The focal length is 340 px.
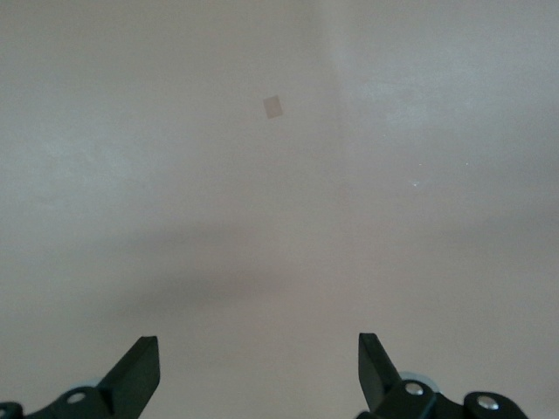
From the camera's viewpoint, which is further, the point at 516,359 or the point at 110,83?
the point at 516,359

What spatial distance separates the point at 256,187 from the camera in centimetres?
52.0

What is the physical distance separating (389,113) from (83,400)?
19.39 inches

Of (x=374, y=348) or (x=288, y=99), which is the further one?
(x=288, y=99)

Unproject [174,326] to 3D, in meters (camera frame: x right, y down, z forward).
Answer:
(-0.181, 0.191, 0.566)

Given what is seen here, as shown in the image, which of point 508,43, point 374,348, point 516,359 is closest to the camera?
point 374,348

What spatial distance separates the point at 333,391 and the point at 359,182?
36.1 centimetres

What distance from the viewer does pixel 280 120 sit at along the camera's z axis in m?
0.501

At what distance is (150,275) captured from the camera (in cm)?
55.0

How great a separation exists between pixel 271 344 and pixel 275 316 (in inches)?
2.03

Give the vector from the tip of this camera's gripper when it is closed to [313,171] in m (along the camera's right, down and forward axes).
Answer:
(0.057, -0.125, 0.349)

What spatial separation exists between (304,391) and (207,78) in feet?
1.751

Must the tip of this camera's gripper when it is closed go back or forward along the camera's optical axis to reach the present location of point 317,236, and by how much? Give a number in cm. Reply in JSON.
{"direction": "forward", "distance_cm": 36.7}

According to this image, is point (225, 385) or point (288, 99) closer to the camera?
point (288, 99)

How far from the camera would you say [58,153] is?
0.518 m

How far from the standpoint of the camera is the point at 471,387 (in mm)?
573

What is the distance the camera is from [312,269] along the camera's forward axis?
0.541m

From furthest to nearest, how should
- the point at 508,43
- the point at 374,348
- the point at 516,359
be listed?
the point at 516,359
the point at 508,43
the point at 374,348

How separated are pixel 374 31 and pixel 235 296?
451mm

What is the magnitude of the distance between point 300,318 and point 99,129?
432 millimetres

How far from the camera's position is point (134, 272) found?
1.805 ft

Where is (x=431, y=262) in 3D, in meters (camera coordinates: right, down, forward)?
(0.236, 0.078, 0.534)

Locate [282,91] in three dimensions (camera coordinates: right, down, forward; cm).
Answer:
(0.0, -17.8, 49.3)

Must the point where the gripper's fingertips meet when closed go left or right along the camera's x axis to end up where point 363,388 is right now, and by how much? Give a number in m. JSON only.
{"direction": "right", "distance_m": 0.044}

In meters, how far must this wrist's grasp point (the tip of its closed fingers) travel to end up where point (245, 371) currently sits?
0.466

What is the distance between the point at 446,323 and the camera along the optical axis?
552 millimetres

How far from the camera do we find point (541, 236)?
52.2 centimetres
